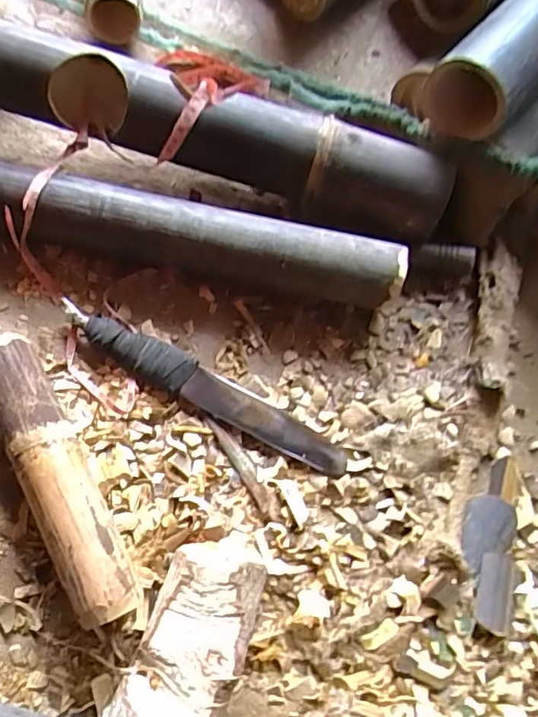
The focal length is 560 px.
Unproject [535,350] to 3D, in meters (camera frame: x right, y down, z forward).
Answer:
(0.248, -0.006, 0.566)

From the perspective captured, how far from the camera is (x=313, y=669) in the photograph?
1.440 feet

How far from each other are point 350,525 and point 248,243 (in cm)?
25.8

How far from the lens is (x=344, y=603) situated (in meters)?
0.46

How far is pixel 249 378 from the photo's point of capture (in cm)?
50.7

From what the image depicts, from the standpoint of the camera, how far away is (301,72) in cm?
62.3

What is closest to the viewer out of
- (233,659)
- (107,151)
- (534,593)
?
(233,659)

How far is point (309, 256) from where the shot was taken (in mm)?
503

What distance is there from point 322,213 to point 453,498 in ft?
0.93

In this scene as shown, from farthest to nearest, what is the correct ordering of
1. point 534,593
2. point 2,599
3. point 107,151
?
1. point 107,151
2. point 534,593
3. point 2,599

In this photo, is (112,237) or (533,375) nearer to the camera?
(112,237)

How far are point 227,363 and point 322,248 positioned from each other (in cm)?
13.1

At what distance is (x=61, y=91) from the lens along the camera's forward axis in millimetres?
509

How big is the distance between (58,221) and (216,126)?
0.16 meters

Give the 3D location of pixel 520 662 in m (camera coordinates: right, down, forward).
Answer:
(0.199, 0.244, 0.464)

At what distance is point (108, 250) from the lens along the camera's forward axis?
510mm

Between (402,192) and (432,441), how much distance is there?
8.67 inches

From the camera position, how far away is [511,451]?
0.53 metres

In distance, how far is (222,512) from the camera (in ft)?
1.56

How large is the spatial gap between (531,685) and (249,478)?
0.901 feet

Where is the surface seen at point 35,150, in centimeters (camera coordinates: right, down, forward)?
(-23.7, -21.0, 56.0)

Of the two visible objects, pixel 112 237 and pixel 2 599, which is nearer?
pixel 2 599

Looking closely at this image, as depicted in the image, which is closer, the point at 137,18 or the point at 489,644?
the point at 489,644
